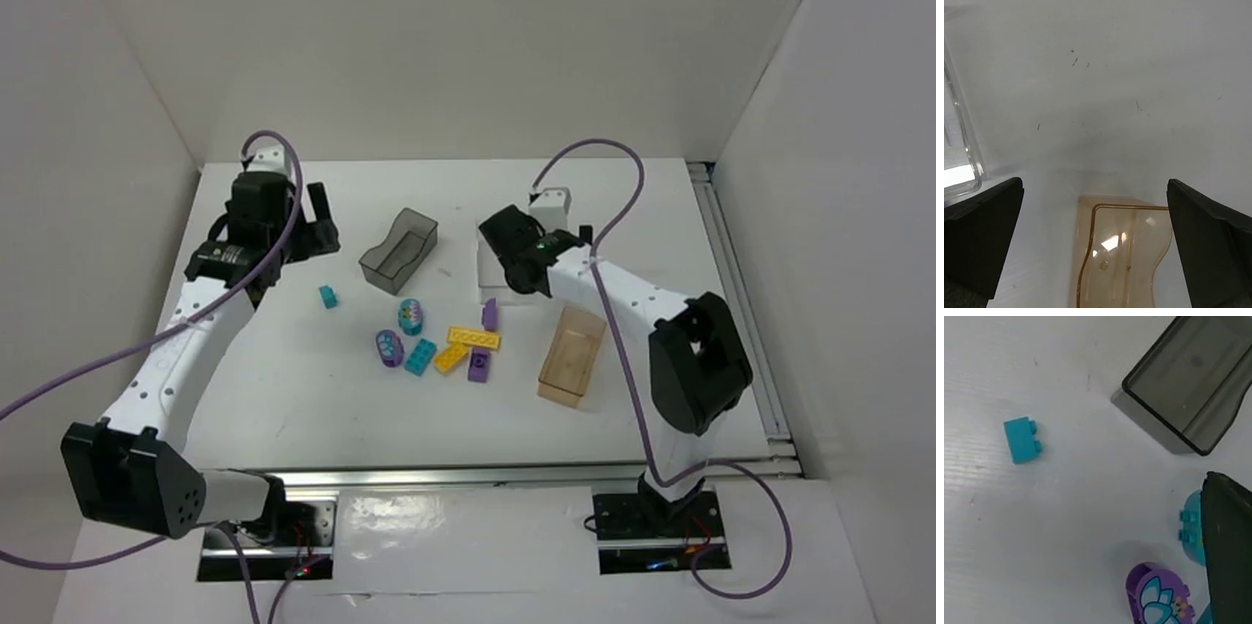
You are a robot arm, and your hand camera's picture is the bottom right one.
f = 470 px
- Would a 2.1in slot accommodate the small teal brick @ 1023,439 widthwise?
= yes
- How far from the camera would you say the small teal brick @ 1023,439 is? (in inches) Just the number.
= 13.9
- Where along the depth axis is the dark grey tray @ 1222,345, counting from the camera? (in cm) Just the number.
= 40.6
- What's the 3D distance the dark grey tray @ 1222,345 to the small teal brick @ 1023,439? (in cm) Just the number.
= 19.4
